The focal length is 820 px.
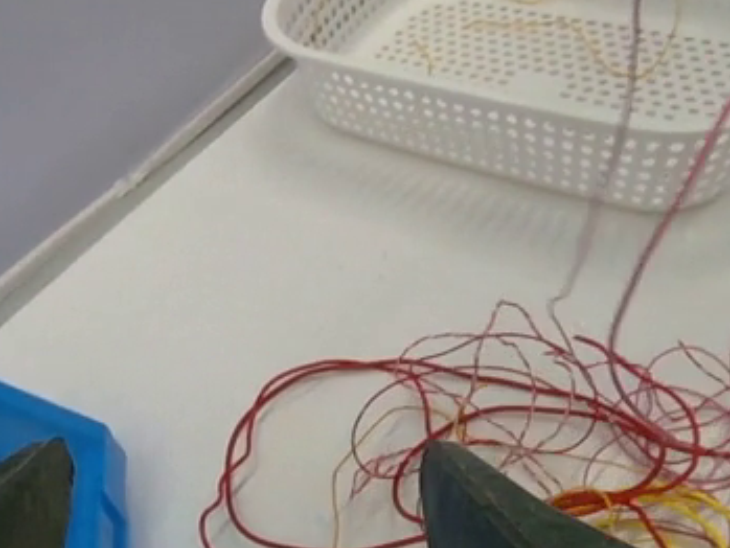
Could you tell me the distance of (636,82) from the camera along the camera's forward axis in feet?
1.995

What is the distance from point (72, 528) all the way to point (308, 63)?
1.120 ft

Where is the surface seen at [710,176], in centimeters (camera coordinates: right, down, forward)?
(19.5, -5.4, 49.6)

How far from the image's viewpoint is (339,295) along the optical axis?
0.523 m

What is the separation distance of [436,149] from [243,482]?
26.3cm

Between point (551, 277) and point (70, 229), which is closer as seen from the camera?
point (551, 277)

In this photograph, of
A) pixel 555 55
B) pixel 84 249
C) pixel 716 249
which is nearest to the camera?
pixel 716 249

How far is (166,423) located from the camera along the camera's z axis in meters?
0.474

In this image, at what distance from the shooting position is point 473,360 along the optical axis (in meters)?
0.475

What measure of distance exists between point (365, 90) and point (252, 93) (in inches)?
6.75

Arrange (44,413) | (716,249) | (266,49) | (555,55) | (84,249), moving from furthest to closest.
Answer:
1. (266,49)
2. (555,55)
3. (84,249)
4. (716,249)
5. (44,413)

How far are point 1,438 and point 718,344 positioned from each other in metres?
0.382

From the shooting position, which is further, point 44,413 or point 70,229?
point 70,229

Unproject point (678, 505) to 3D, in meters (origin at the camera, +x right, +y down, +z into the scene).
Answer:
(0.149, 0.111, 0.396)

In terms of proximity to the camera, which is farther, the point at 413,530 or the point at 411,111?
the point at 411,111

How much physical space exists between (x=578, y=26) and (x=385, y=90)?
0.661 ft

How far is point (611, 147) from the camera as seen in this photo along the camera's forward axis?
1.590 feet

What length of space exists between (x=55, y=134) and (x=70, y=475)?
0.493 meters

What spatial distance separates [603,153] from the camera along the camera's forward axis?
19.32 inches

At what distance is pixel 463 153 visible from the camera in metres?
0.559

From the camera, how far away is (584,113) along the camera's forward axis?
47.1 centimetres

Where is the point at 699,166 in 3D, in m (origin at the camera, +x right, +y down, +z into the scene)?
(0.183, -0.058, 0.482)

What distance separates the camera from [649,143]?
47.1 cm
